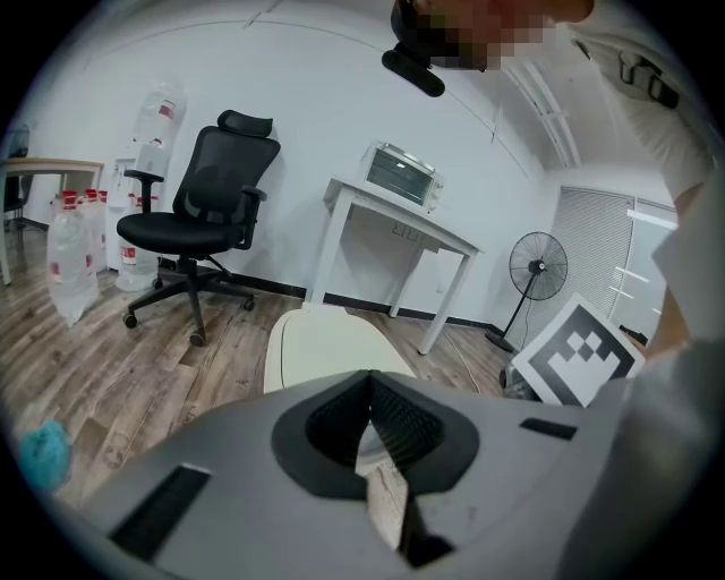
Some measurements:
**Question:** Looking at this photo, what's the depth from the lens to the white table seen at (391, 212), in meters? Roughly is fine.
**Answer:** Its depth is about 0.63 meters.

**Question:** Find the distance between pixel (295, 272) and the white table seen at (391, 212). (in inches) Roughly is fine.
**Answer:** Estimated: 32 inches.

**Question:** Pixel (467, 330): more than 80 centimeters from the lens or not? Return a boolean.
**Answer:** true

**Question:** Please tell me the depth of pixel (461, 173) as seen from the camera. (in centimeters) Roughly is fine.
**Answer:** 120 centimeters.

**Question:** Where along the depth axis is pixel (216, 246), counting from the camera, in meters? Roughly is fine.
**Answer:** It's roughly 0.45 meters from the lens.

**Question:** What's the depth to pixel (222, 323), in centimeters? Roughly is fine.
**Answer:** 68 centimeters.

